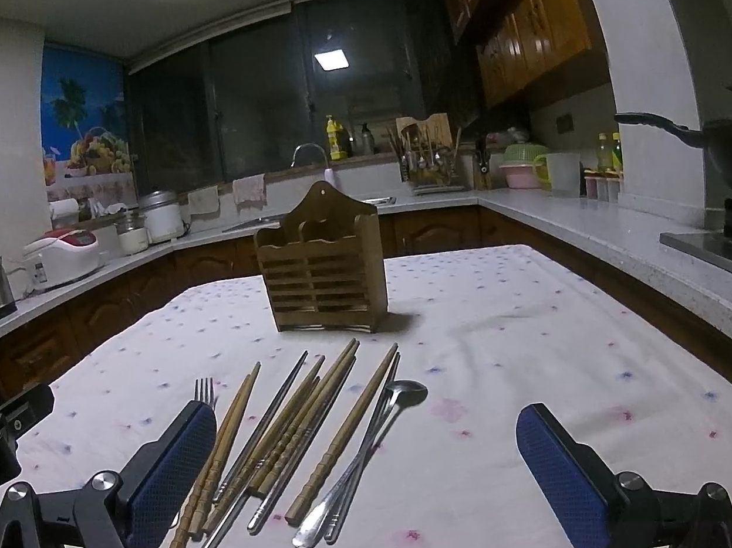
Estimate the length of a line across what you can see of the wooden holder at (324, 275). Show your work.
True span ≈ 19.2 cm
Edge pixels: (312, 184), (326, 329)
Span in pixels = √((326 − 312)² + (329 − 184)²) = 146 px
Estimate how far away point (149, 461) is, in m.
0.070
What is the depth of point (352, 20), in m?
1.768
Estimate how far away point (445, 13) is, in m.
1.689
